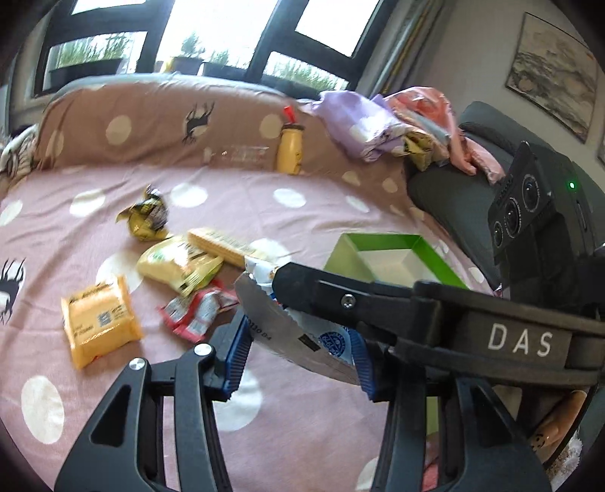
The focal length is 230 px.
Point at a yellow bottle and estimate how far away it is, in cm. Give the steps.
Position in the image: (288, 159)
Opposite edges: (278, 146), (302, 150)
Span in the image = sqrt((302 - 278)^2 + (150 - 146)^2) = 24 px
Actual span: about 6.3 cm
Distance from the camera = focal length * actual span / span in the image = 230 * 6.3 / 24 = 60.4 cm
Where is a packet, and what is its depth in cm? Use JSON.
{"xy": [173, 262], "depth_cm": 21.7}
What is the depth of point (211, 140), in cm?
49.2
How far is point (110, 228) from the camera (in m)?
0.245
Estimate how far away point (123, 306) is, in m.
0.161
